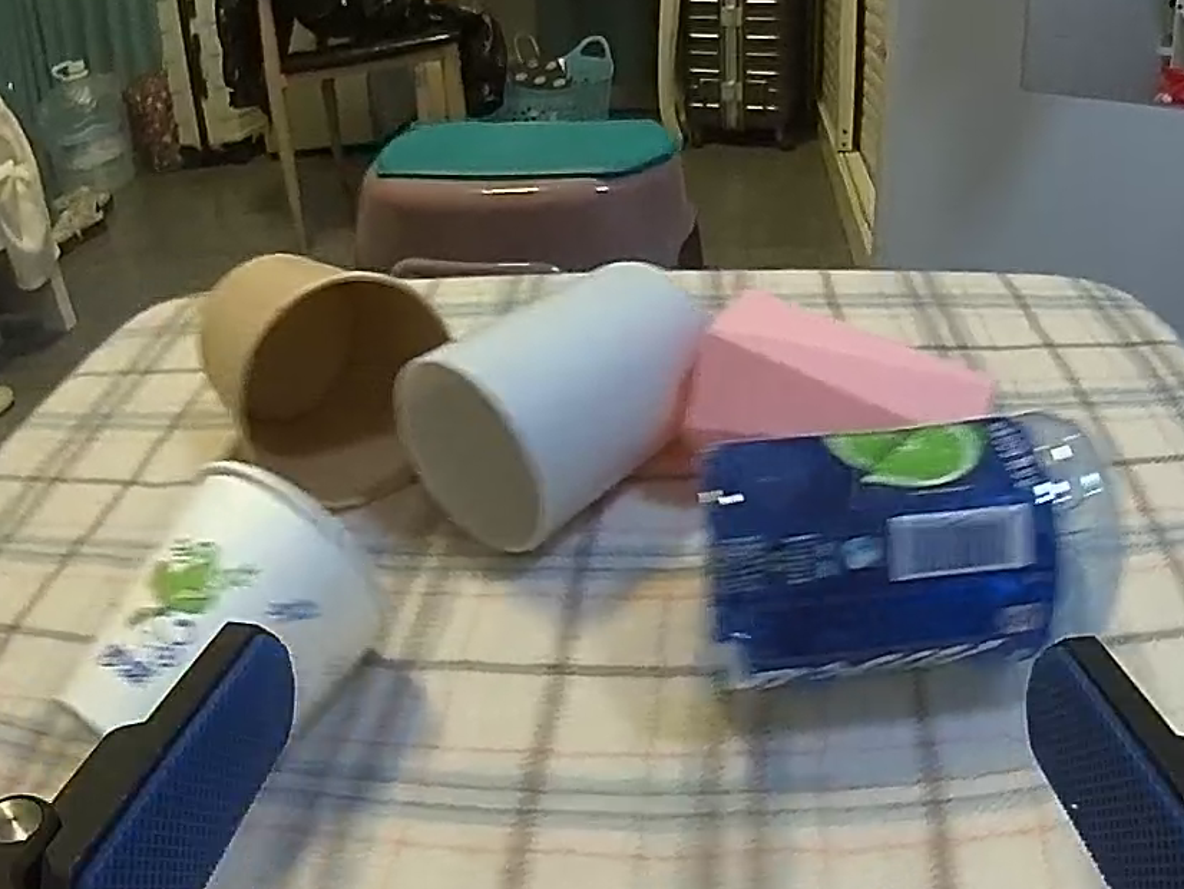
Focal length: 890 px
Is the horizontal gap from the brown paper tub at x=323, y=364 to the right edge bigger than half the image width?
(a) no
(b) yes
b
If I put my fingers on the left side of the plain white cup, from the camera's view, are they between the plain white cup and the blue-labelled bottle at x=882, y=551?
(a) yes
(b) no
b
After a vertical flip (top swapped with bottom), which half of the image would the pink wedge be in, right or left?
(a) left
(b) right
b
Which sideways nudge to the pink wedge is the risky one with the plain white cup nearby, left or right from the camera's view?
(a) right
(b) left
b
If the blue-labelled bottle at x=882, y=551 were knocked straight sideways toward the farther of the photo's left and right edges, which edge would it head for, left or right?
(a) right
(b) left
b
